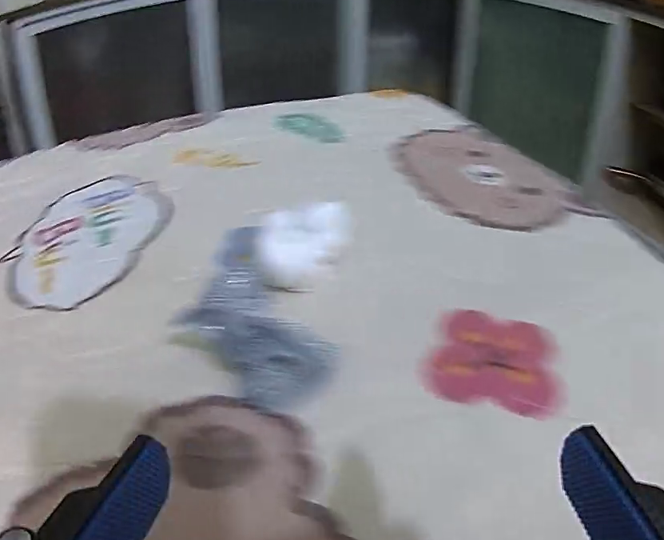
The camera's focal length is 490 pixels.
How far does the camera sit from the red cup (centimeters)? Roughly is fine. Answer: I can't answer that: there isn't a red cup in the photo.
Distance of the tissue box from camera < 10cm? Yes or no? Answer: I can't tell, because I don't see any tissue box.
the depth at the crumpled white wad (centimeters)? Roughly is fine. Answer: Its depth is about 29cm.
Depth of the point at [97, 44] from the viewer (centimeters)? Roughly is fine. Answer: Roughly 107cm from the viewpoint.
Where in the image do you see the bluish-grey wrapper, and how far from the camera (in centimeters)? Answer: [261, 344], 24cm
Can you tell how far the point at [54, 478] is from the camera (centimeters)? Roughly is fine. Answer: Around 20cm.
